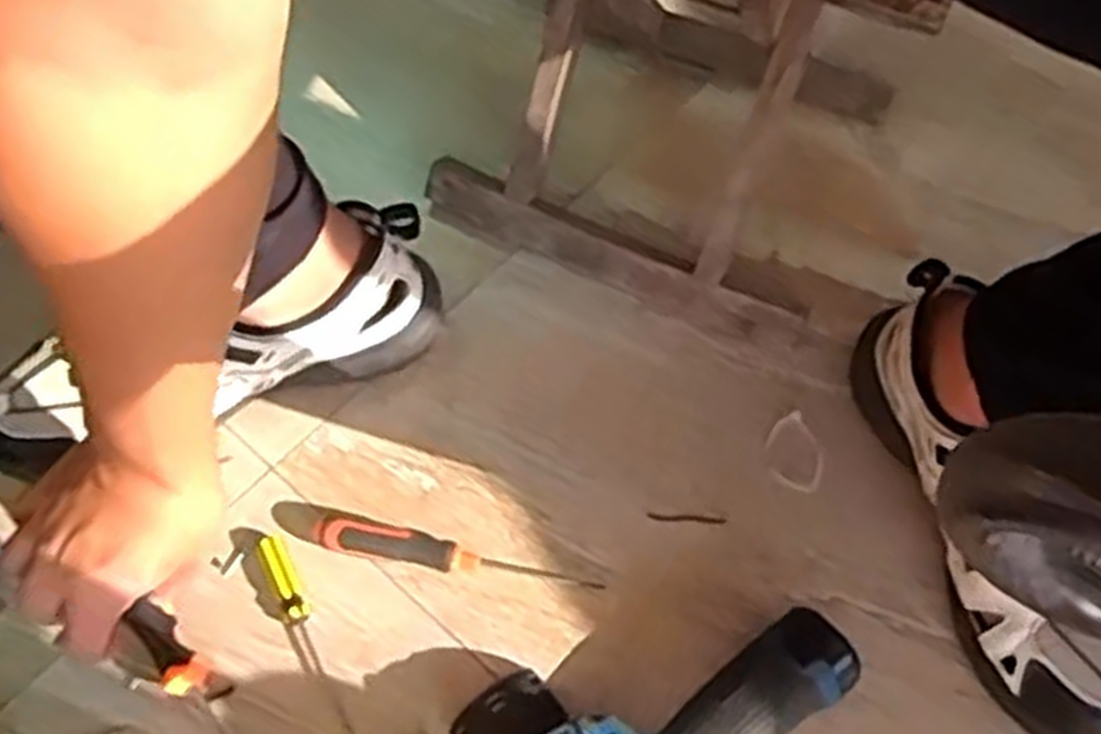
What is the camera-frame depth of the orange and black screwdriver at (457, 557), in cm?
63.0
